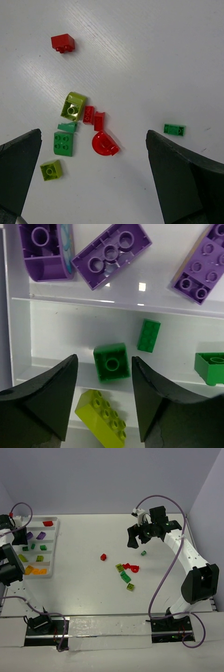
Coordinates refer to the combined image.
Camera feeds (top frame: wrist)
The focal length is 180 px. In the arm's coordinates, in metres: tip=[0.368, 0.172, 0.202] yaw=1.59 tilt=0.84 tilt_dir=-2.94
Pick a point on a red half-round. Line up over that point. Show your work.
Red half-round: at (104, 144)
Going straight down, the gripper lands at: (118, 115)
Error right in the picture ~ -0.023 m
Error up in the picture ~ -0.050 m
Picture right, in the arm's axes = (cos(yaw), sin(yaw)) = (cos(1.59), sin(1.59)) = (-0.019, 1.000)
Picture up, in the arm's axes = (-sin(yaw), cos(yaw)) = (-1.000, -0.019)
Move = error right * picture right + error up * picture up = -0.023 * (-0.019, 1.000) + (-0.050) * (-1.000, -0.019) = (0.050, -0.022) m
New position = tip + move = (0.368, 0.172) + (0.050, -0.022) = (0.418, 0.150) m
Length of the move = sqrt(0.050**2 + (-0.022)**2) = 0.055 m
Lined up to begin with (within 0.02 m)? 0.055 >= 0.02, so no
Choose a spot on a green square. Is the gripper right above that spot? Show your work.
Green square: at (63, 143)
Going straight down, the gripper lands at: (118, 115)
Error right in the picture ~ -0.100 m
Error up in the picture ~ -0.053 m
Picture right, in the arm's axes = (cos(yaw), sin(yaw)) = (cos(1.59), sin(1.59)) = (-0.019, 1.000)
Picture up, in the arm's axes = (-sin(yaw), cos(yaw)) = (-1.000, -0.019)
Move = error right * picture right + error up * picture up = -0.100 * (-0.019, 1.000) + (-0.053) * (-1.000, -0.019) = (0.055, -0.099) m
New position = tip + move = (0.368, 0.172) + (0.055, -0.099) = (0.423, 0.073) m
Length of the move = sqrt(0.055**2 + (-0.099)**2) = 0.113 m
Lined up (within 0.02 m)? 0.113 >= 0.02, so no
